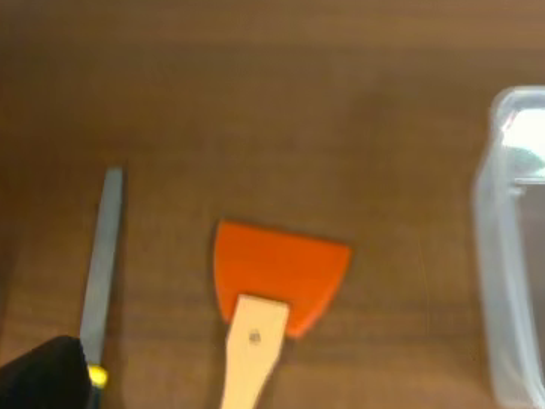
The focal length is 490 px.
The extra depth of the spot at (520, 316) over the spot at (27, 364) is one hundred forty-six millimetres.
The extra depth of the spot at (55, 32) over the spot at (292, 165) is ninety-three millimetres.
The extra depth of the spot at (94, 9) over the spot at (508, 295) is two hundred forty-six millimetres.
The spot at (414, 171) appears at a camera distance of three hundred sixty-six millimetres.
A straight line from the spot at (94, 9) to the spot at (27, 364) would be four hundred seventy millimetres long.
